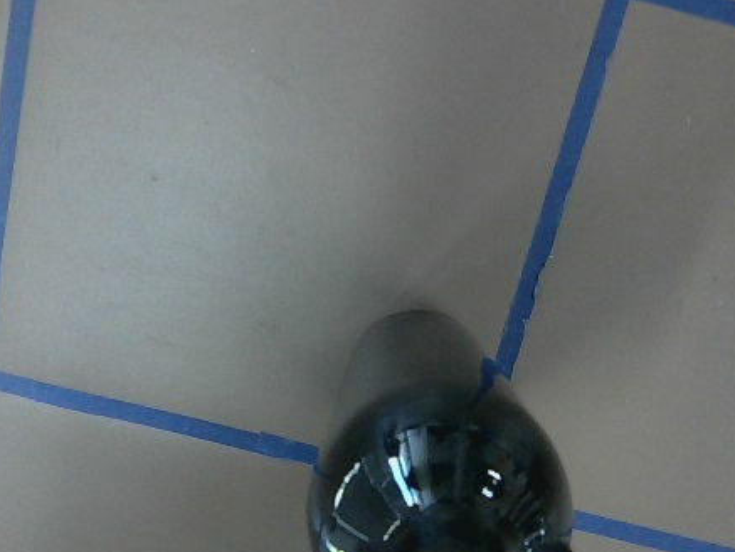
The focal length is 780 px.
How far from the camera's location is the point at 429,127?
1.116ft

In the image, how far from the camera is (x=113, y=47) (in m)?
0.343

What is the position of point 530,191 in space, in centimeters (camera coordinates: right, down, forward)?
(7.2, -3.8, 34.2)

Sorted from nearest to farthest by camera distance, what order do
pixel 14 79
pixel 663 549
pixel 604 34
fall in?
pixel 604 34 < pixel 14 79 < pixel 663 549

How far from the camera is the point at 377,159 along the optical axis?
345 mm

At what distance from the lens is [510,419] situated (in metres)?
0.211

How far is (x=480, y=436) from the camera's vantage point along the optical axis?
0.202 m

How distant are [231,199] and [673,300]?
205 mm

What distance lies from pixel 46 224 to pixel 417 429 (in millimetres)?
234

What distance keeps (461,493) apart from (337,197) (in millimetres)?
185

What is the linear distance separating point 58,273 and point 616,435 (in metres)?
0.272

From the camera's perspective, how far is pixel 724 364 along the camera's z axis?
1.155 ft

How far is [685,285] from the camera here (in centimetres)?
34.6

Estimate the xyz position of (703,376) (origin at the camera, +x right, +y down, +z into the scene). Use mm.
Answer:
(157, 47, 354)

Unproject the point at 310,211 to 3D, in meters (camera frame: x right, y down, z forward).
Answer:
(-0.025, -0.029, 0.352)

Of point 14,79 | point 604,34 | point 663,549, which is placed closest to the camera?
point 604,34

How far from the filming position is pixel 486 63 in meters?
0.333

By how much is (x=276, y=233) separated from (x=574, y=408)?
161 millimetres

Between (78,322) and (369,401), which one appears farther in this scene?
(78,322)

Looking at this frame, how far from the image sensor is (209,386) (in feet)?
1.221

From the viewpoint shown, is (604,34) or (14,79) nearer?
(604,34)

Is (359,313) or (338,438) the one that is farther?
(359,313)

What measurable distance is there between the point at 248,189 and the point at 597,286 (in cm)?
16.4
